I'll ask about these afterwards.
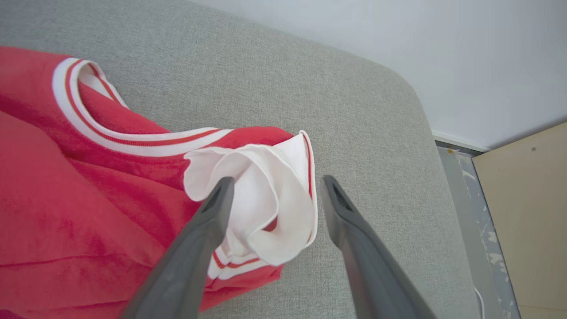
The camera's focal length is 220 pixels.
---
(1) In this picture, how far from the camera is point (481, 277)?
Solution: About 747 millimeters.
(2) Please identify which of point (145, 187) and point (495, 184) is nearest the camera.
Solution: Going with point (145, 187).
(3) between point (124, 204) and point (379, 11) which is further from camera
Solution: Point (379, 11).
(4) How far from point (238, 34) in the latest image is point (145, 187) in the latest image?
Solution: Roughly 218 millimeters.
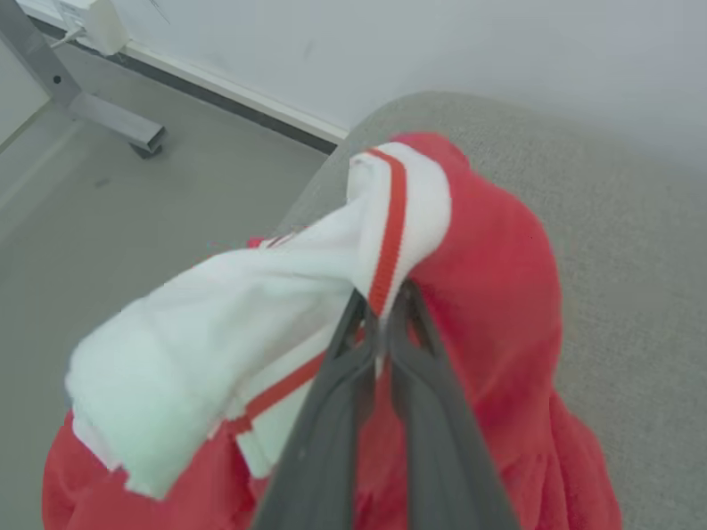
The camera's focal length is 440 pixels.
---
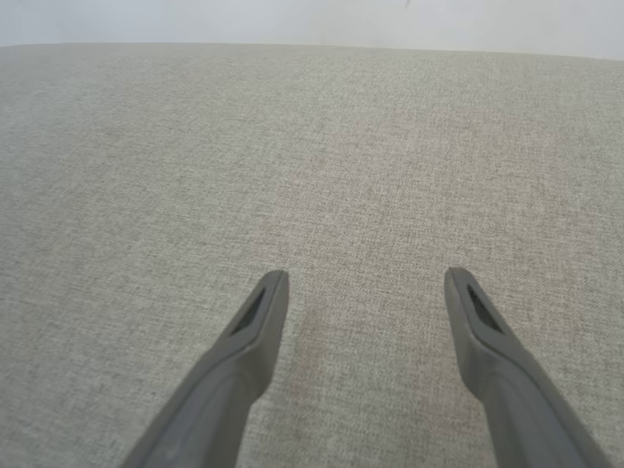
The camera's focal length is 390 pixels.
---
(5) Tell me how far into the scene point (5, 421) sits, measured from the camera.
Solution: It's roughly 135 millimeters from the lens.
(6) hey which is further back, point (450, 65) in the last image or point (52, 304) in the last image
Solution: Point (450, 65) in the last image sits farther back.
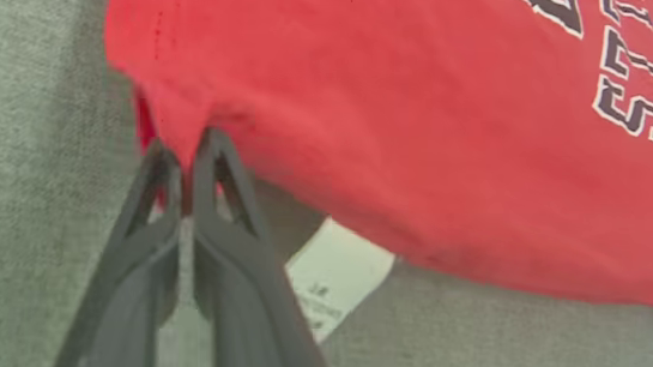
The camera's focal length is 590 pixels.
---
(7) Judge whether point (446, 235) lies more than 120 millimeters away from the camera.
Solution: yes
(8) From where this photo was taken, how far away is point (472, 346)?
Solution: Depth: 211 millimeters.
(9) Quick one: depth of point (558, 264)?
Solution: Maybe 242 millimeters.
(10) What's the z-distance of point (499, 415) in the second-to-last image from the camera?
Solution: It's roughly 67 millimeters from the lens.
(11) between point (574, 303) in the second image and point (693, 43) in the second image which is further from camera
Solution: It would be point (693, 43) in the second image.
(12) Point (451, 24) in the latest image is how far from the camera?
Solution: That's 233 millimeters.
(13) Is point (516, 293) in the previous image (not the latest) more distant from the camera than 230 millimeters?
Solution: no
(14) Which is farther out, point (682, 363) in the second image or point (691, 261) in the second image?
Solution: I think point (691, 261) in the second image.
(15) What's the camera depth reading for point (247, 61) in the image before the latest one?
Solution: It's 316 millimeters away.
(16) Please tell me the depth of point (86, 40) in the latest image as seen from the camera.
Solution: The depth is 129 millimeters.
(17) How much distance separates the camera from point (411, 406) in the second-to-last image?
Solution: Estimated at 109 millimeters.
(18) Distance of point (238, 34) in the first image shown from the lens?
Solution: 256 millimeters or so.
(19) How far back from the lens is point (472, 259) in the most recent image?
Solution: It's roughly 213 millimeters from the lens.
